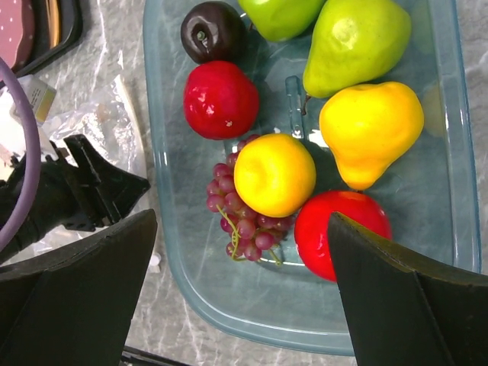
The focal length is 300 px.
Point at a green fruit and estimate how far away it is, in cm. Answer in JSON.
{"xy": [361, 36], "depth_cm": 21.3}
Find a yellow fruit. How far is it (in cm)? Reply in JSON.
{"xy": [275, 174], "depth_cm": 24.6}
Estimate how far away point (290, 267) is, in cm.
32.0
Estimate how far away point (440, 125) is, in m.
0.252
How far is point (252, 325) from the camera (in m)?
0.257
